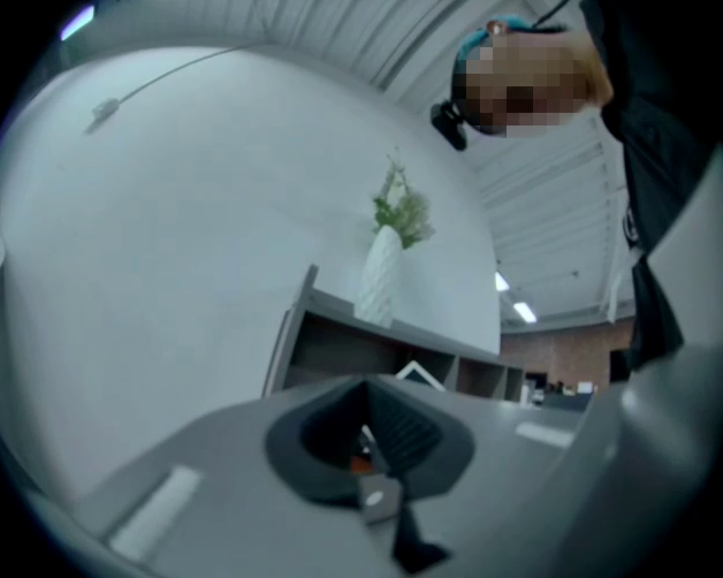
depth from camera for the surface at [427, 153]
30.7 in
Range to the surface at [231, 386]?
9.0 in
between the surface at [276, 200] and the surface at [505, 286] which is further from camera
the surface at [505, 286]
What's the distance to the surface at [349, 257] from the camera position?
15.5 in
